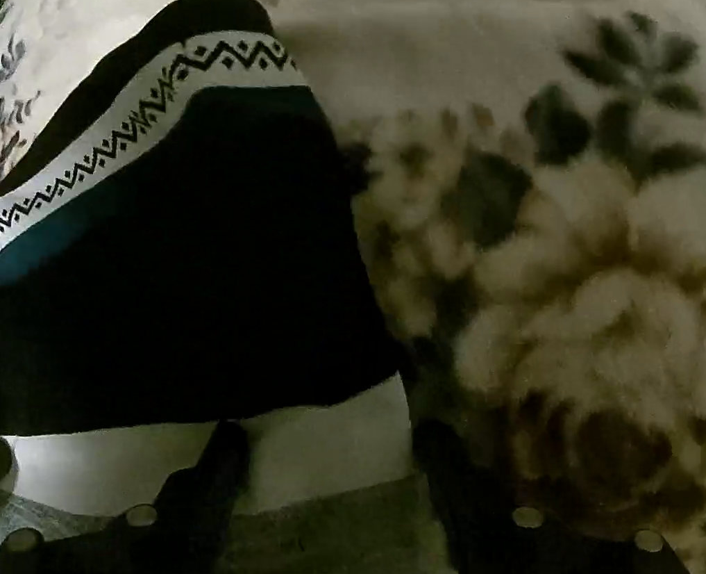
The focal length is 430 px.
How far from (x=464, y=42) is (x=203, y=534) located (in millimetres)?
136

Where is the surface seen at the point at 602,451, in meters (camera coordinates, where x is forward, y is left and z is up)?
(0.082, -0.059, -0.037)

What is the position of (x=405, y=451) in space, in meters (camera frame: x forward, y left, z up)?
(0.097, -0.013, -0.039)

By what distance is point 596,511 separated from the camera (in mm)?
81

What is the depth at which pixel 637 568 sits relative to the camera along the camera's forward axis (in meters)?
0.050

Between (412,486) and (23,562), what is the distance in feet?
0.286

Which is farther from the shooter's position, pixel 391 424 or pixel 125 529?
pixel 391 424

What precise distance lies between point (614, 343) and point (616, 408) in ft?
0.050

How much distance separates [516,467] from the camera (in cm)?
9.0

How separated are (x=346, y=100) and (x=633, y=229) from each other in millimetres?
82

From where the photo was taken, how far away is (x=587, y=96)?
90mm

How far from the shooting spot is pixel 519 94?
0.096 m

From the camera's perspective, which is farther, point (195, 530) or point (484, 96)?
point (484, 96)

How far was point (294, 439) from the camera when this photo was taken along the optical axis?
0.102 metres

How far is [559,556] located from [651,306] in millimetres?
59

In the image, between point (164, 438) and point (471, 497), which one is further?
point (164, 438)

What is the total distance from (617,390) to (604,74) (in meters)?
0.080

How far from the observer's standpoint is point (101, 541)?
5.7cm

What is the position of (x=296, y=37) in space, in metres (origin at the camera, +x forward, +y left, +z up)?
(0.120, 0.017, 0.081)

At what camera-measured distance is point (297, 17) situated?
0.121 meters

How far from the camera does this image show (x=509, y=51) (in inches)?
3.83
